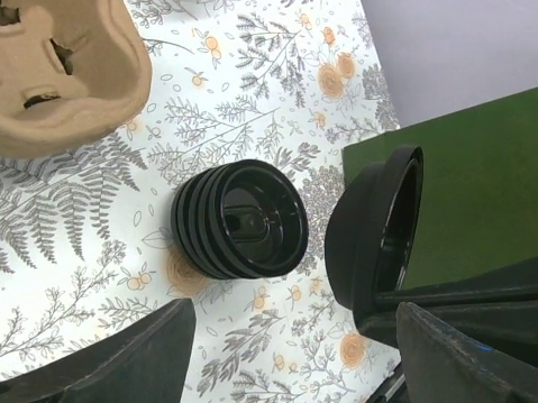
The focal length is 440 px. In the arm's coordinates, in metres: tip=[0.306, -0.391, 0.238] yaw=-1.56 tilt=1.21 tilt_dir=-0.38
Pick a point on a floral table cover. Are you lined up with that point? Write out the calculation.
Floral table cover: pixel (267, 70)
Going straight down, the gripper lands at: (75, 322)
Error right in the image ≈ 0.154 m
Error up in the image ≈ 0.250 m
Image right, in the arm's axes = (cos(yaw), sin(yaw)) = (cos(-1.56), sin(-1.56)) = (0.011, -1.000)
Image up, in the arm's axes = (-sin(yaw), cos(yaw)) = (1.000, 0.011)
Move = error right · image right + error up · image up = 0.154 · (0.011, -1.000) + 0.250 · (1.000, 0.011) = (0.252, -0.151) m
New position = tip + move = (0.306, -0.391) + (0.252, -0.151) = (0.558, -0.542) m
Distance to move = √(0.252² + (-0.151)²) = 0.294 m
Lined up (within 0.02 m)? 0.294 ≥ 0.02, so no
